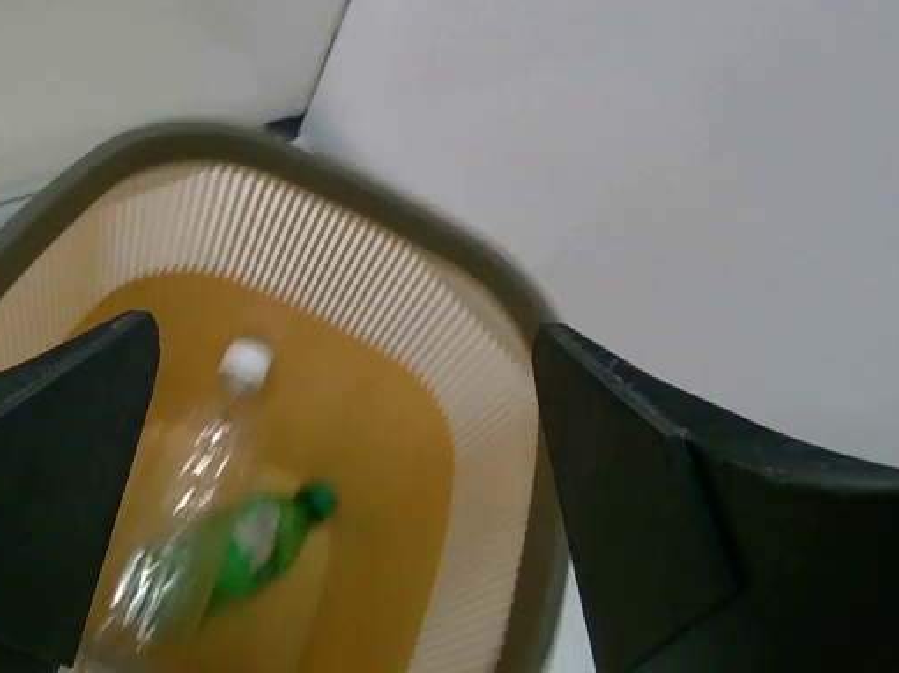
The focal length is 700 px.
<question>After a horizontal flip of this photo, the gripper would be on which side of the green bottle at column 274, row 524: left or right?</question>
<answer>left</answer>
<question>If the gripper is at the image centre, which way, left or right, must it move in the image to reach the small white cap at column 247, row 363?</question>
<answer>left</answer>
